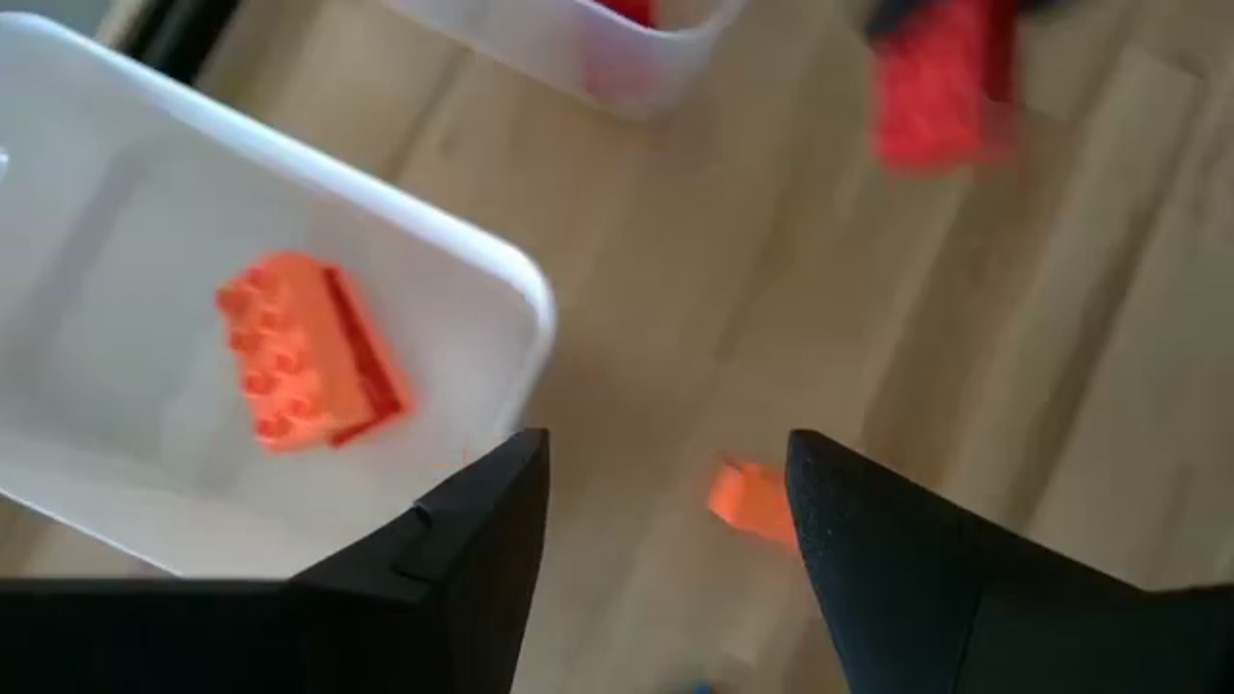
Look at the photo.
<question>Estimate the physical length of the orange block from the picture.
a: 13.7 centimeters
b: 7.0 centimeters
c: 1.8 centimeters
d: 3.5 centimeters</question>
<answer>b</answer>
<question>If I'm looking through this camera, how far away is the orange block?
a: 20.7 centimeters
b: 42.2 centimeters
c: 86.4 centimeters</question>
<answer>a</answer>
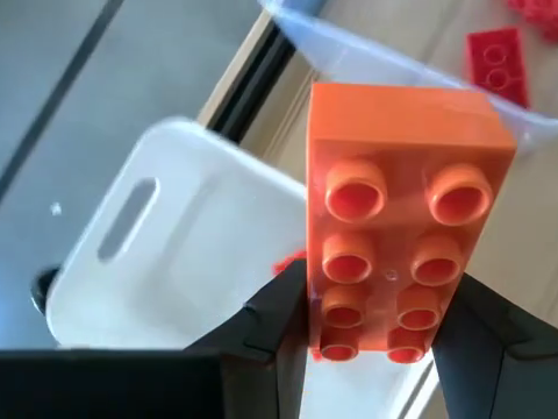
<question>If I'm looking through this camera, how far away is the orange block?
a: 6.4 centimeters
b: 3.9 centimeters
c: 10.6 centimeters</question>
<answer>a</answer>
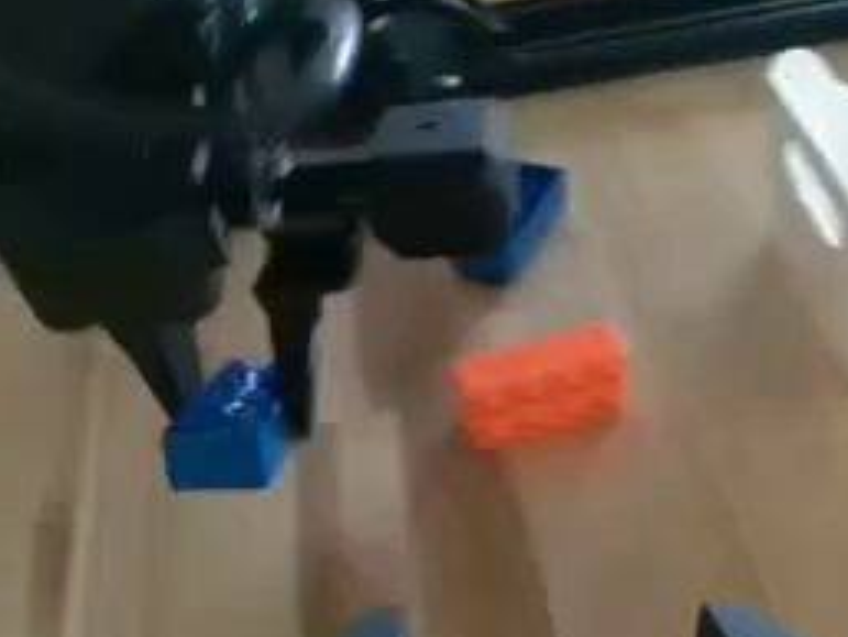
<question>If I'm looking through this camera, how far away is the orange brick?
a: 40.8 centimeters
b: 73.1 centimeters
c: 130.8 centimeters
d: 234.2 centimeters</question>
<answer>a</answer>
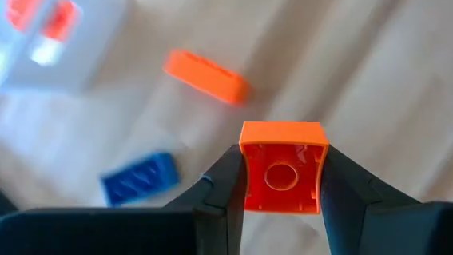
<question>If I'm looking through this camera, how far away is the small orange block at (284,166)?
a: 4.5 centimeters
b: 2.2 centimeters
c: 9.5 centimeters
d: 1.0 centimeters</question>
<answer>c</answer>
